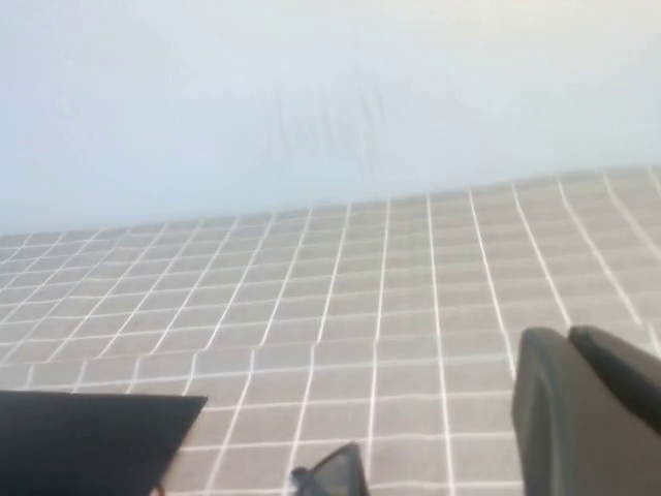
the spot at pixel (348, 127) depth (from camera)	80 cm.
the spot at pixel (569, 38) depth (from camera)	73 cm.
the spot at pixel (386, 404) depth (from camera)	45 cm.
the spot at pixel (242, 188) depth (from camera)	85 cm.
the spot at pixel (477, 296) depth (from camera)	57 cm.
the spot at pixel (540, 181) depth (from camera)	82 cm.
